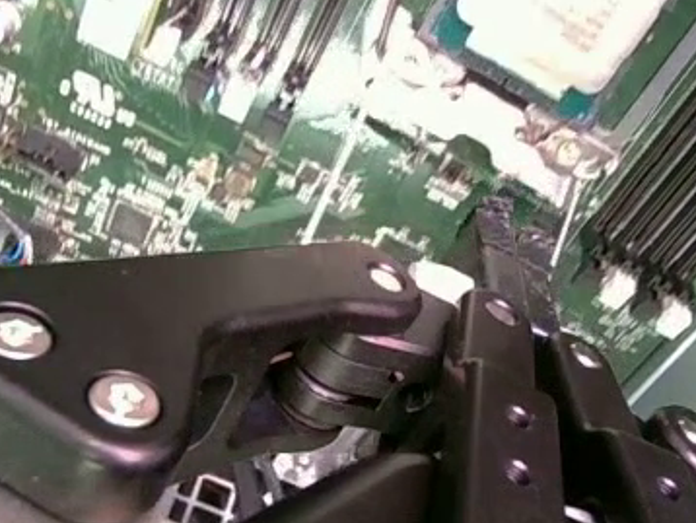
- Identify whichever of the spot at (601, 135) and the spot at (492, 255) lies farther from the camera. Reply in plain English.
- Between the spot at (601, 135) and the spot at (492, 255), the more distant from the lens is the spot at (601, 135).
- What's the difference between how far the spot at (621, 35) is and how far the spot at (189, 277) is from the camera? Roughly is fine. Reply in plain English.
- Taking the spot at (189, 277) as the reference, the spot at (621, 35) is farther away by 9 cm.
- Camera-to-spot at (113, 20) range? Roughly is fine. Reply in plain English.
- The distance between the lens and the spot at (113, 20) is 21 cm.
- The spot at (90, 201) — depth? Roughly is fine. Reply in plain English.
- The spot at (90, 201) sits 24 cm from the camera.
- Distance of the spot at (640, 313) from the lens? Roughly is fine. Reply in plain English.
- The distance between the lens and the spot at (640, 313) is 21 cm.
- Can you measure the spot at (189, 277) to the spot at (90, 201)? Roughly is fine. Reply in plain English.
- The spot at (90, 201) lies at a distance from the spot at (189, 277) of about 15 cm.
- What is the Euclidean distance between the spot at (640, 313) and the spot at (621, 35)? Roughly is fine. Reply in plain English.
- A string stretched from the spot at (640, 313) to the spot at (621, 35) would measure 8 cm.
